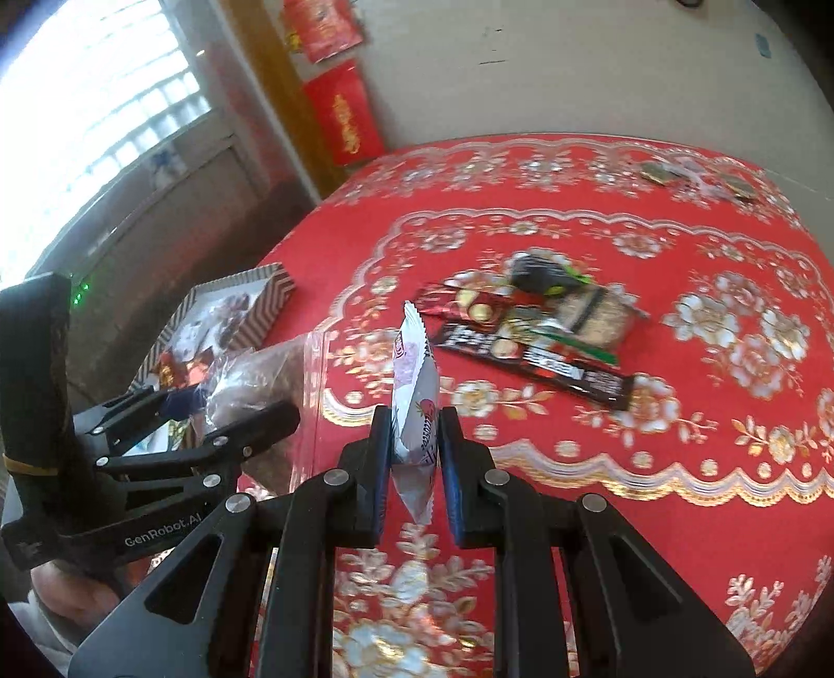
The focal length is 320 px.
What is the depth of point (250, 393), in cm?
14.5
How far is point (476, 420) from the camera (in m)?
0.194
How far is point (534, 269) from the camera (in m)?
0.200
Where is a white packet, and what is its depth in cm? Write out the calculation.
Pixel: (415, 370)
Endpoints: (392, 412), (436, 413)
Span in the image = √((436 − 392)² + (413 − 412)²) = 44 px
Physical span ≈ 1.4 cm
Distance from the camera = focal length × physical span / span in the image = 320 × 1.4 / 44 = 10.2 cm
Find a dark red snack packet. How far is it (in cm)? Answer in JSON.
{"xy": [589, 379], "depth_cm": 17.4}
